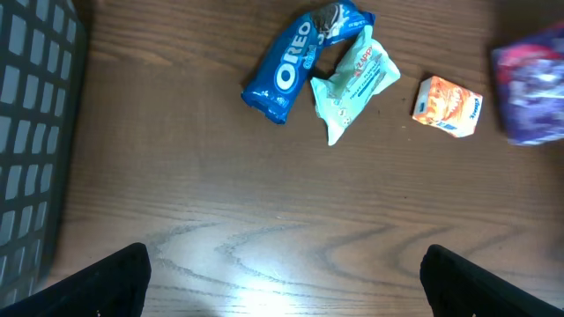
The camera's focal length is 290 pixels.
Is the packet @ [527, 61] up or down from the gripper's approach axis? Up.
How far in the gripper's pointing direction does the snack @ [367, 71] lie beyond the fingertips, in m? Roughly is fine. 0.25m.
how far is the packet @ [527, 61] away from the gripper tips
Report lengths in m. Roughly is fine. 0.42m.
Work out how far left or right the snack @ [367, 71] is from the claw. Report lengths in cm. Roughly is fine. Right 9cm.
